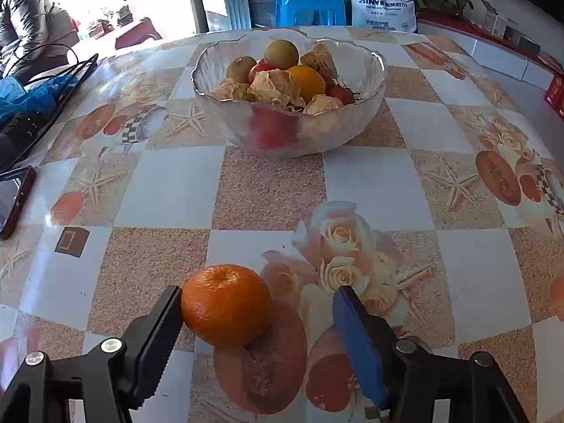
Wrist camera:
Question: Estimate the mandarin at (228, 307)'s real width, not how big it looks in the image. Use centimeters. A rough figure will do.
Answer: ~4 centimeters

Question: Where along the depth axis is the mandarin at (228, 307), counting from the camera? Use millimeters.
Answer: ~96 millimeters

